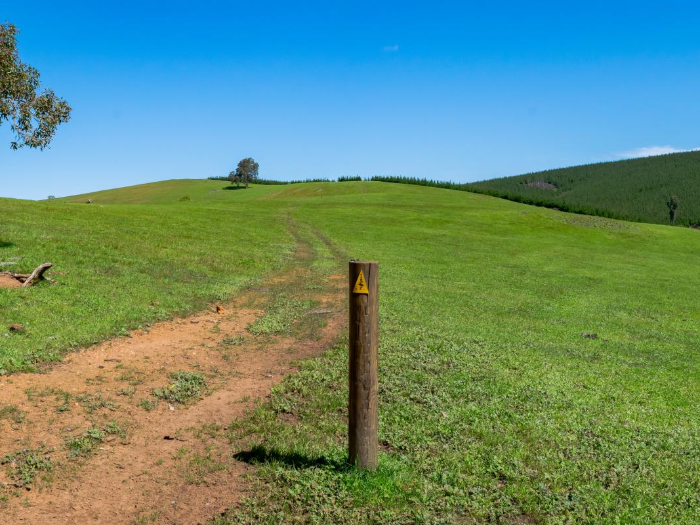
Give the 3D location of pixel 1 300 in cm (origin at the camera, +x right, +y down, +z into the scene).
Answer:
(-1047, 115, 1460)

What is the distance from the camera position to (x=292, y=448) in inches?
304

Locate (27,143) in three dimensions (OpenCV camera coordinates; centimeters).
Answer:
(-1577, -583, 2371)

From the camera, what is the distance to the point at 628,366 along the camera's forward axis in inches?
546

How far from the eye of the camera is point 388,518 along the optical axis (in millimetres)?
6112

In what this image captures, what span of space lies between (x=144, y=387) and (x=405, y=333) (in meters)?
8.05

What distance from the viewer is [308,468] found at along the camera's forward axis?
719 cm

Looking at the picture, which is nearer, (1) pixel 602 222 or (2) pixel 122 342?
(2) pixel 122 342

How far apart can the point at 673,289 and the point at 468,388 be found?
25984mm

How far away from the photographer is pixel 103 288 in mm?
17796

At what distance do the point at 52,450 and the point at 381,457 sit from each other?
509 centimetres

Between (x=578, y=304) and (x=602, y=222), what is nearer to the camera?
(x=578, y=304)

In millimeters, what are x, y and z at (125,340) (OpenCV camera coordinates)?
(-6134, 2130, 13180)

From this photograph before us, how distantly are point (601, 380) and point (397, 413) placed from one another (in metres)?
6.39

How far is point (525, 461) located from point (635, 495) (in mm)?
1560

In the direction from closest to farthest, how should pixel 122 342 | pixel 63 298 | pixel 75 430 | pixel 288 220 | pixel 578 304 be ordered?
pixel 75 430 → pixel 122 342 → pixel 63 298 → pixel 578 304 → pixel 288 220

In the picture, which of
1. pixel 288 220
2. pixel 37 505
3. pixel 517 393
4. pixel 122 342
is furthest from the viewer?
pixel 288 220

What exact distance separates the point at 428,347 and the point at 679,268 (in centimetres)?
3646

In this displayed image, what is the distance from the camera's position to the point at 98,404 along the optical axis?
913 cm

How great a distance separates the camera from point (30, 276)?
16831 millimetres

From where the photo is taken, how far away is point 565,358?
14.1 metres

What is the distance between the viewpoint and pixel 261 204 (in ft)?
254

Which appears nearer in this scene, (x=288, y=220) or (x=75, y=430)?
(x=75, y=430)
